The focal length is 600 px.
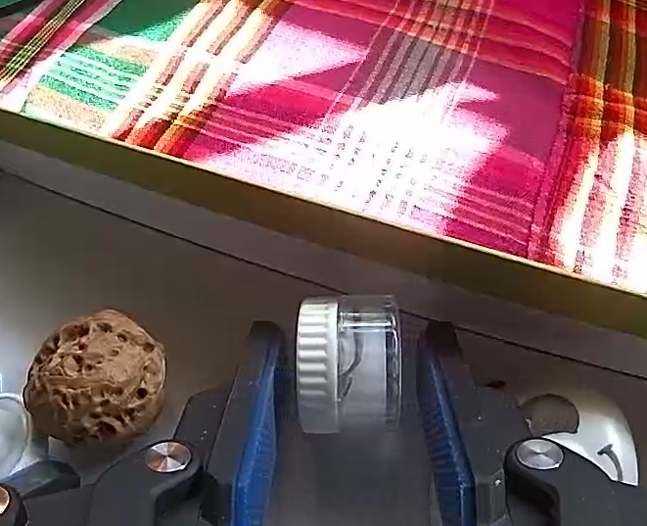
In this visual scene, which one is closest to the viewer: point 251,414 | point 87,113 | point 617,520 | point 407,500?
point 617,520

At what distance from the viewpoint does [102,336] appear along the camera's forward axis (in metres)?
0.11

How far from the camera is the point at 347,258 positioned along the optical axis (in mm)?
122

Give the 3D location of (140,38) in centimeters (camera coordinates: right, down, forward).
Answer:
(-6.3, -7.5, 18.9)

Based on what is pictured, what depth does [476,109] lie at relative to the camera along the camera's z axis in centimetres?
16.8

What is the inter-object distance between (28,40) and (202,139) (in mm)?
95

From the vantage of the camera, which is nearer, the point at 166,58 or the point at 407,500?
the point at 407,500

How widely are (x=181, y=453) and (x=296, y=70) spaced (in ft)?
0.42

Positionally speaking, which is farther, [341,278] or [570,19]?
[570,19]

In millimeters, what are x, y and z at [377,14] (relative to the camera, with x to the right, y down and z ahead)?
(18, -83, 190)

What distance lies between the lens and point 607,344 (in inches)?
4.48

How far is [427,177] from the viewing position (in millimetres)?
156

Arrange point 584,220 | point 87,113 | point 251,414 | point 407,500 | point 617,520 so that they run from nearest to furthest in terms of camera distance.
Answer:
point 617,520, point 251,414, point 407,500, point 584,220, point 87,113

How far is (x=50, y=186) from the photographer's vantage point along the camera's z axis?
155mm

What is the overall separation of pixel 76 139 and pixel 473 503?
0.357 ft

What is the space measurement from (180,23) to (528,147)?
122mm

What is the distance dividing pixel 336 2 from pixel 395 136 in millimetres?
64

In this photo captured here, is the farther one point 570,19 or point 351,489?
point 570,19

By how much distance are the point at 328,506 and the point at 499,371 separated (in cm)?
4.7

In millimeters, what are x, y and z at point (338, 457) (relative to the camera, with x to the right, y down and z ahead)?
(3, 41, 123)

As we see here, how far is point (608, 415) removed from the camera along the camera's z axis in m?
0.10

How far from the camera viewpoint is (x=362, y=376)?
0.348 feet

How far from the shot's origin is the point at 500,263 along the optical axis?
0.10 m
